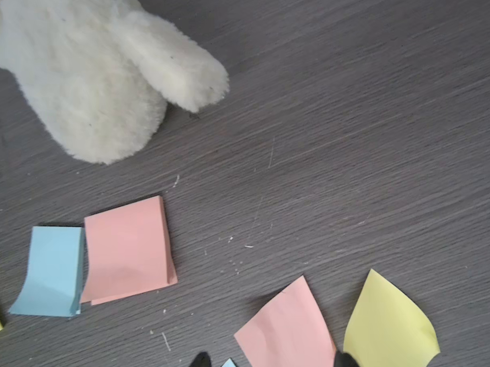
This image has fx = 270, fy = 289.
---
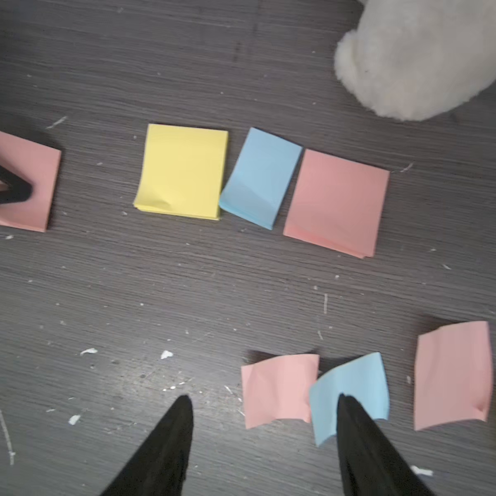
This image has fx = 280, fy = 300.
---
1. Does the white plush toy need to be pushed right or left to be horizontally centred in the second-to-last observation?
right
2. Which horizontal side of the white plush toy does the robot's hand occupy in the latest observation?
left
